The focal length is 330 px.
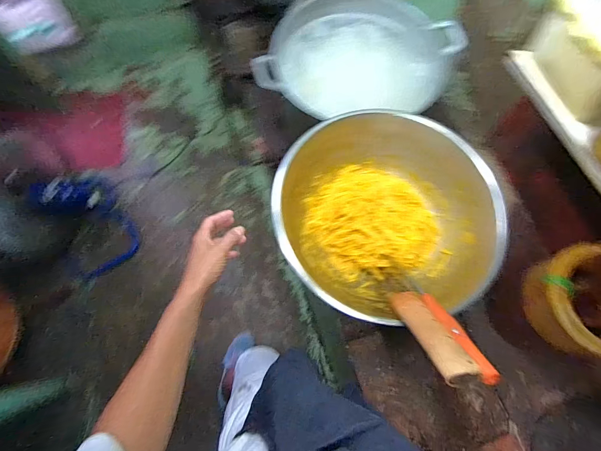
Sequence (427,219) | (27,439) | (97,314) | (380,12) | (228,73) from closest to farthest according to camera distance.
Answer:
(427,219), (380,12), (27,439), (97,314), (228,73)

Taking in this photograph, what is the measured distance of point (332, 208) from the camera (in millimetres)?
761

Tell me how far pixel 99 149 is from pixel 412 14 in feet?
5.29

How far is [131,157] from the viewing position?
1577 mm

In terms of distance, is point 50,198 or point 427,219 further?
point 50,198

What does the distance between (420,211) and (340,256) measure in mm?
217

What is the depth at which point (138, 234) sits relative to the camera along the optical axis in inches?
58.49

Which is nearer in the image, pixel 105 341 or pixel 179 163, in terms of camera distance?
pixel 105 341

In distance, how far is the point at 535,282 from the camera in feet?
2.10

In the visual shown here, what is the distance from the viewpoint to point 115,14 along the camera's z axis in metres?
1.51

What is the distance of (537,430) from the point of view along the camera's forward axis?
71.1 centimetres

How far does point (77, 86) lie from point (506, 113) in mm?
1787

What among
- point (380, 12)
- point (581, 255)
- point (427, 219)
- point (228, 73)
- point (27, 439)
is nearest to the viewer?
point (581, 255)

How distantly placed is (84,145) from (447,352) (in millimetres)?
1842

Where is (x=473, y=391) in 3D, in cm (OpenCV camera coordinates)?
(37.8, 36.3, 72.8)

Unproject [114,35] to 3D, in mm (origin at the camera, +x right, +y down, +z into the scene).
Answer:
(-883, -900, 1582)

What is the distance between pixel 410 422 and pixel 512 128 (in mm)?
803

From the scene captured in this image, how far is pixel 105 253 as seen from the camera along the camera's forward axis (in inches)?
56.32

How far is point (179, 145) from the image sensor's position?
161.9 cm

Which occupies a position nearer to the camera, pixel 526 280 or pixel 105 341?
pixel 526 280

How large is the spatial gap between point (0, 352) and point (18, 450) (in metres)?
0.38

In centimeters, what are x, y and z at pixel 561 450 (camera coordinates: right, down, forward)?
(53.9, 46.4, 68.8)

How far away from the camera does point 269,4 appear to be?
1.48 metres
